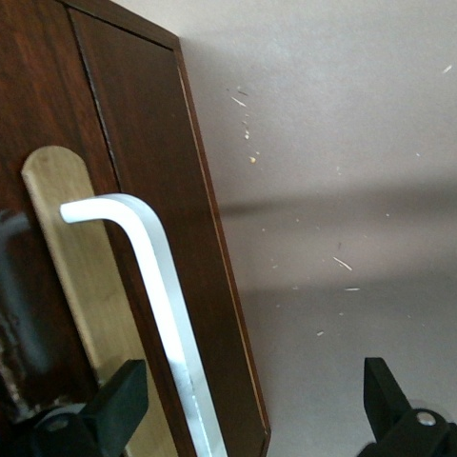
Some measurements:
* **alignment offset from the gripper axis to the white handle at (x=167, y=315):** left: 3 centimeters / up: 3 centimeters
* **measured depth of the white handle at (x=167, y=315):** 14 centimeters
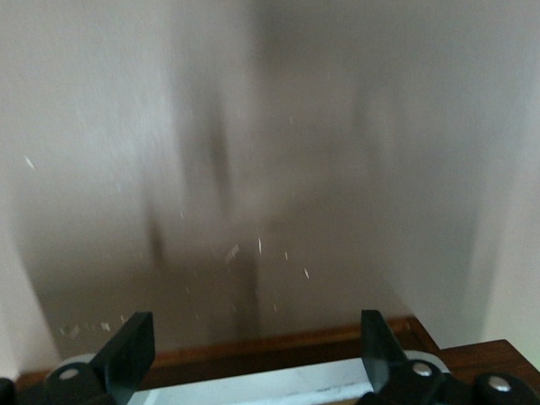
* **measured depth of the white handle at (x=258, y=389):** 24 centimeters
